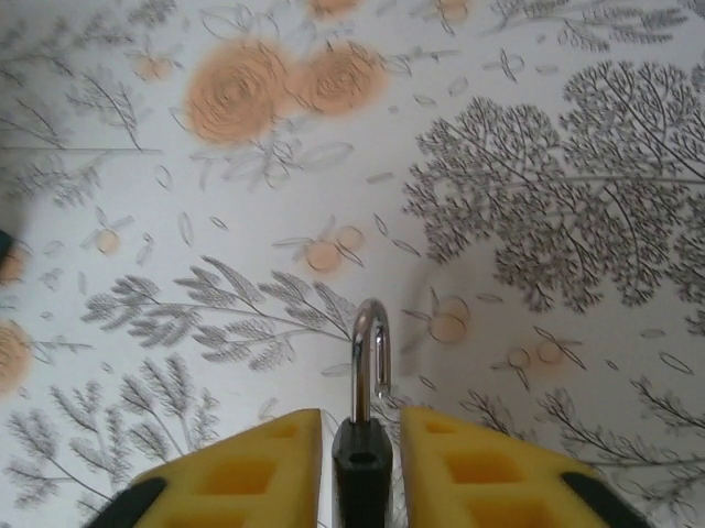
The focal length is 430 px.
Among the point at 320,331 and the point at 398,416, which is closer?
the point at 398,416

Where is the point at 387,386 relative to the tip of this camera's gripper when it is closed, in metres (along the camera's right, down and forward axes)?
(0.009, 0.002, 0.040)

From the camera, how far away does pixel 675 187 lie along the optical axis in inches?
5.05

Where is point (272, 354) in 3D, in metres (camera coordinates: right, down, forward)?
(-0.028, 0.031, 0.145)

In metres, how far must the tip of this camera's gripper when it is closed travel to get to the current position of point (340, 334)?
0.050

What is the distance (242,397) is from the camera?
145 millimetres

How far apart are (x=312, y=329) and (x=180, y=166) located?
0.279ft

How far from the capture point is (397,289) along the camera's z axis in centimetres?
14.1

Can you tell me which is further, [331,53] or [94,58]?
[94,58]

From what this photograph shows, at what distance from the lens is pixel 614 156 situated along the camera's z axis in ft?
0.439

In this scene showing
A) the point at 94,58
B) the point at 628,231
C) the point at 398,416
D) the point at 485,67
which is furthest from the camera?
the point at 94,58

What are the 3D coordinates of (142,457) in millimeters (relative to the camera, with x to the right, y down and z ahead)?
(-74, 67, 148)

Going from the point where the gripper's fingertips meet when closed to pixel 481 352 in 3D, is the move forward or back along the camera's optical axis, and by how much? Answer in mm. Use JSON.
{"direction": "forward", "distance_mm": 38}

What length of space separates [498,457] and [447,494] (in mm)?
14

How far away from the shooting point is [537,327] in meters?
0.129

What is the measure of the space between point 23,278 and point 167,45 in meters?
0.115

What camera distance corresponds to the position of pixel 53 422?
15.9 cm

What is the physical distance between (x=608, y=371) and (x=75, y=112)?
0.228 meters

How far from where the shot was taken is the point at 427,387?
133mm

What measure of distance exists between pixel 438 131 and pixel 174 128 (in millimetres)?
105

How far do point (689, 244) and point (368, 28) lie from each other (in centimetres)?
13.1

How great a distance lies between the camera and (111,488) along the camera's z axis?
149 mm

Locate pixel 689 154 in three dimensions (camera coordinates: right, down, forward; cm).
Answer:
(10.1, -3.3, 12.9)

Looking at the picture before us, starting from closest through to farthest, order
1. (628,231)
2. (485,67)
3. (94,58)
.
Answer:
(628,231) → (485,67) → (94,58)

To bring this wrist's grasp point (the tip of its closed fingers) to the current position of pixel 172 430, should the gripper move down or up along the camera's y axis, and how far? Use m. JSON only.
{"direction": "down", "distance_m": 0.022}

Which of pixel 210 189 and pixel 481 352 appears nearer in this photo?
pixel 481 352

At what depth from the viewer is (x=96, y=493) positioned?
149 mm
